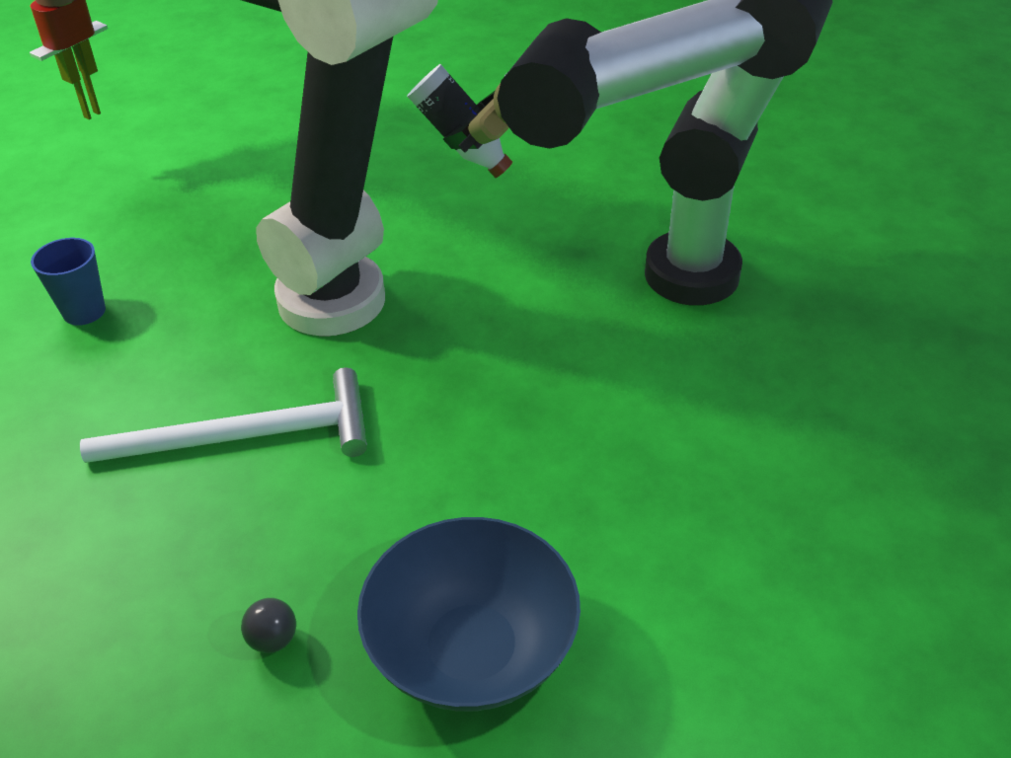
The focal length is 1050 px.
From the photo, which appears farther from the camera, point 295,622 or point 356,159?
point 356,159

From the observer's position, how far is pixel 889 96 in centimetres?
162.0

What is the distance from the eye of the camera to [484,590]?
0.970 meters

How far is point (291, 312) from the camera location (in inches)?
48.26

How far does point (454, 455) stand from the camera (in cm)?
110.1

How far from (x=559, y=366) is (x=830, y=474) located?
0.317 metres

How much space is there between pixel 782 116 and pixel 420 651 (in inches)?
40.78

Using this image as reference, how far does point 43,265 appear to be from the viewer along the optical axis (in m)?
1.239

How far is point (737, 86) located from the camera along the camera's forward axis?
42.65 inches

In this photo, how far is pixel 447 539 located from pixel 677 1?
1274 mm

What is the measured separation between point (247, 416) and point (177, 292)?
0.275m

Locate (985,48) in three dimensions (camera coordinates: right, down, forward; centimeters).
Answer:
(78.8, -54.2, 172.6)

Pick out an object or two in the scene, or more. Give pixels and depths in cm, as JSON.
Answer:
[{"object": "hammer", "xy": [245, 426], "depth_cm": 110.6}, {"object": "cup", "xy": [74, 285], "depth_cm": 121.5}]

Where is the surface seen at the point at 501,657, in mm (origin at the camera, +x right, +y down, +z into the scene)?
(-4, 245, 923)

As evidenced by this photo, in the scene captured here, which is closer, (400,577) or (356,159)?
(400,577)

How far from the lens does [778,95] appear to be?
1.628 m

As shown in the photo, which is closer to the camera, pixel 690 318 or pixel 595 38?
pixel 595 38

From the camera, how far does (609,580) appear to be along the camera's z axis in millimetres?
985
